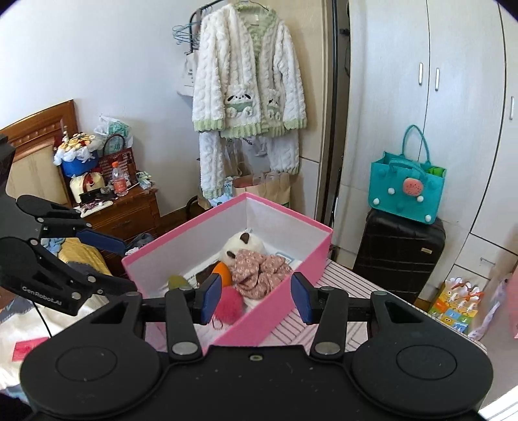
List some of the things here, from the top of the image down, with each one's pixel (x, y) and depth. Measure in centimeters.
1. white fluffy cardigan: [248, 82]; 90.3 cm
2. blue basket: [76, 167]; 92.0 cm
3. teal felt handbag: [399, 185]; 78.1 cm
4. brown paper bag: [276, 188]; 129.3 cm
5. wooden nightstand: [134, 214]; 110.3 cm
6. pink storage box: [299, 237]; 45.0 cm
7. white plush toy: [242, 240]; 42.9 cm
8. black suitcase: [399, 255]; 85.0 cm
9. pink scrunchie: [255, 275]; 37.4 cm
10. pink fluffy pompom: [229, 308]; 35.3 cm

